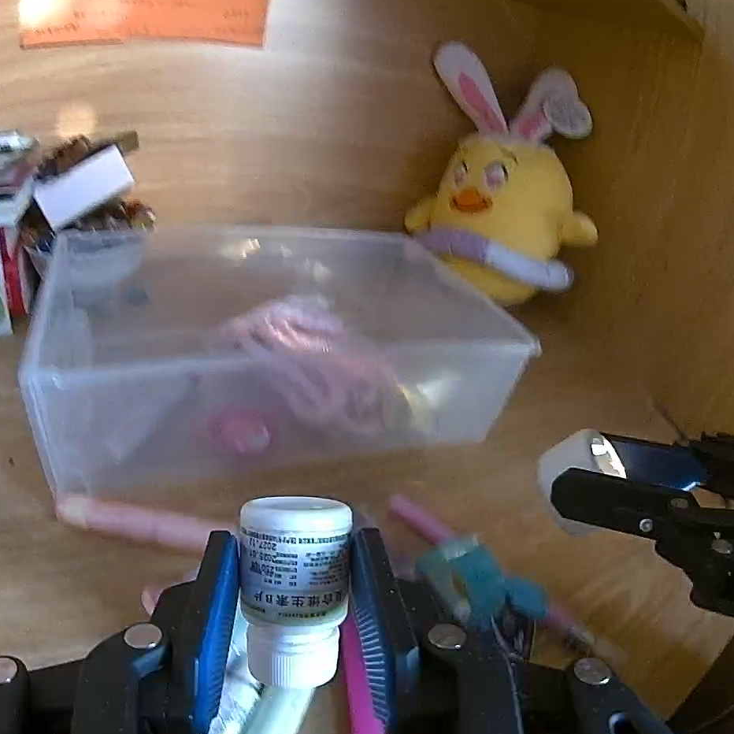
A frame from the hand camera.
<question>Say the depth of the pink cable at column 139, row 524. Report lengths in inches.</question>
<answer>7.7 inches.</answer>
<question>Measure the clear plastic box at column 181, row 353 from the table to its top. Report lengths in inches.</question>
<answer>3.0 inches.</answer>
